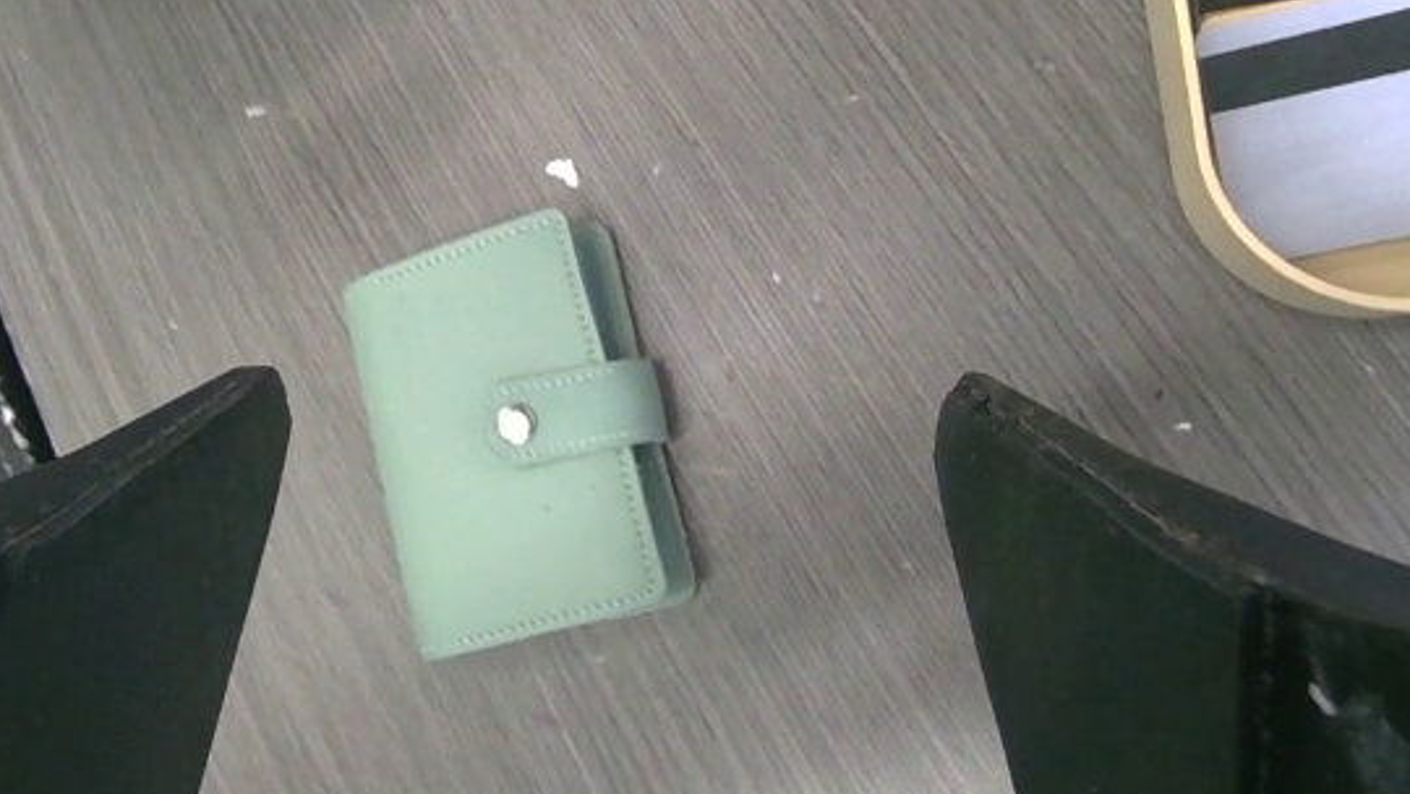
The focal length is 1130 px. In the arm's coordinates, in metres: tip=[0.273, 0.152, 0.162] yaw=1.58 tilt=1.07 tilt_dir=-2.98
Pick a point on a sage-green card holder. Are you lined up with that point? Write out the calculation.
Sage-green card holder: at (510, 390)
Spot straight below the gripper: (770, 426)
Error right in the image ≈ -0.063 m
Error up in the image ≈ 0.010 m
Image right, in the arm's axes = (cos(yaw), sin(yaw)) = (cos(1.58), sin(1.58)) = (-0.009, 1.000)
Image up, in the arm's axes = (-sin(yaw), cos(yaw)) = (-1.000, -0.009)
Move = error right × image right + error up × image up = -0.063 × (-0.009, 1.000) + 0.010 × (-1.000, -0.009) = (-0.009, -0.063) m
Goal = tip + move = (0.273, 0.152) + (-0.009, -0.063) = (0.264, 0.089) m
Length of the move = √((-0.009)² + (-0.063)²) = 0.064 m
Lined up (within 0.02 m)? 0.064 ≥ 0.02, so no
